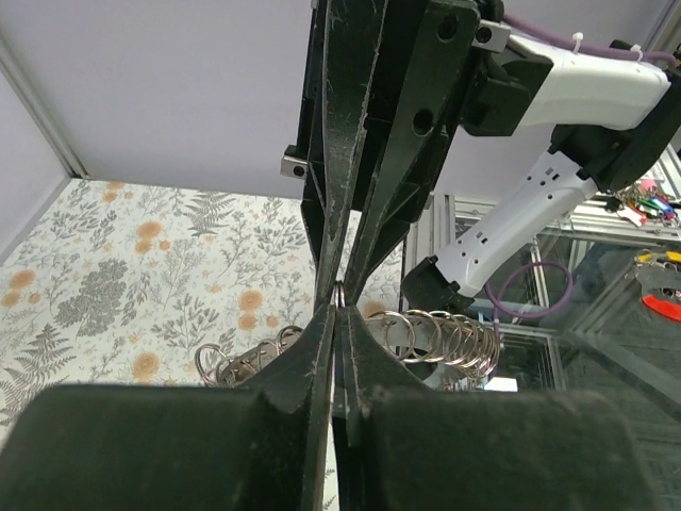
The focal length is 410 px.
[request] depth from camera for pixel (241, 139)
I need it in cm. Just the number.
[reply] 79.8
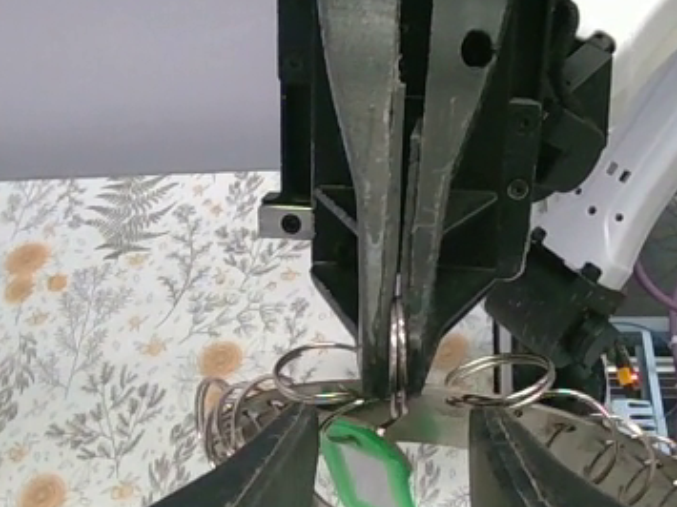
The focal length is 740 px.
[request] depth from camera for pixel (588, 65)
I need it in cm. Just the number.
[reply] 31.9
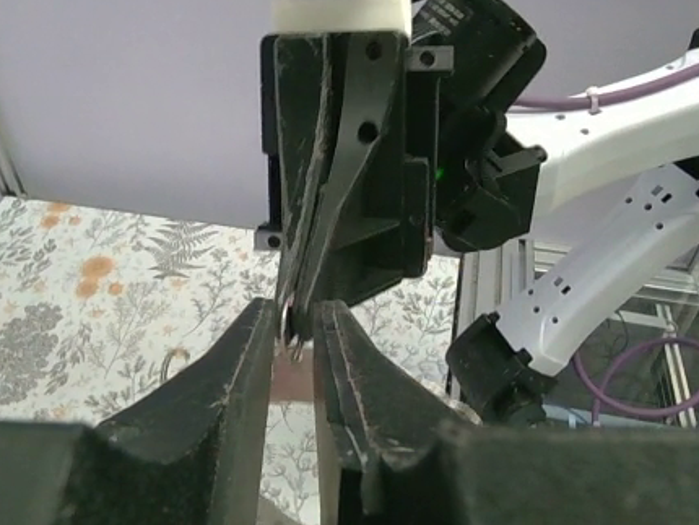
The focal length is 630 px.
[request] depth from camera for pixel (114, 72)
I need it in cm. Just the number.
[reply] 82.5
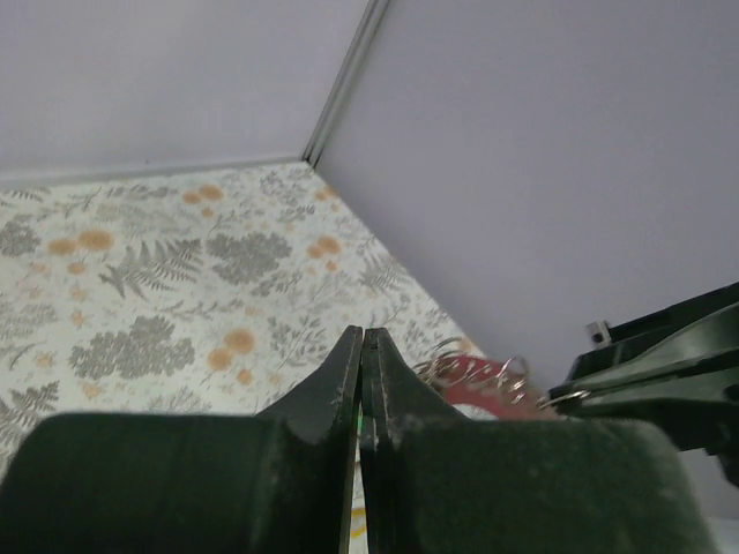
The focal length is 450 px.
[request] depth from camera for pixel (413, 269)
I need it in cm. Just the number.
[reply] 92.0
